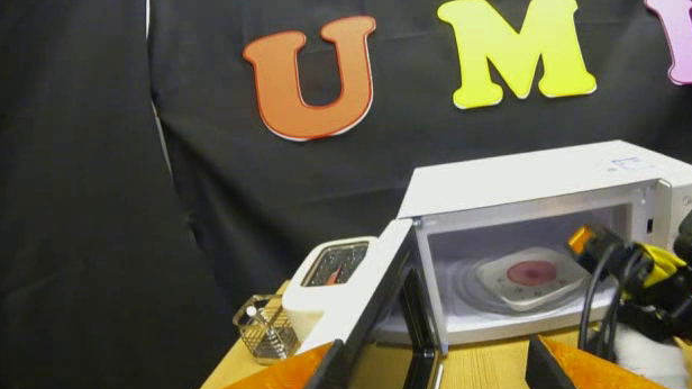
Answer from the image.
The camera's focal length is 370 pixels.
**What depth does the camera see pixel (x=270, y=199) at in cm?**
80.9 centimeters

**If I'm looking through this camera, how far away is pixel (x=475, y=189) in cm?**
41.9 centimeters

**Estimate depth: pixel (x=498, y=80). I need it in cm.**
68.8 centimeters

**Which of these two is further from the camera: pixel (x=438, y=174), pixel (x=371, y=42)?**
pixel (x=371, y=42)

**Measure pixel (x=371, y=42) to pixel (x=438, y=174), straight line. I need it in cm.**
39.2 centimeters

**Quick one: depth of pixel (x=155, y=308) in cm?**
72.7 centimeters

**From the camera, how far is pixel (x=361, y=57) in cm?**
72.3 centimeters

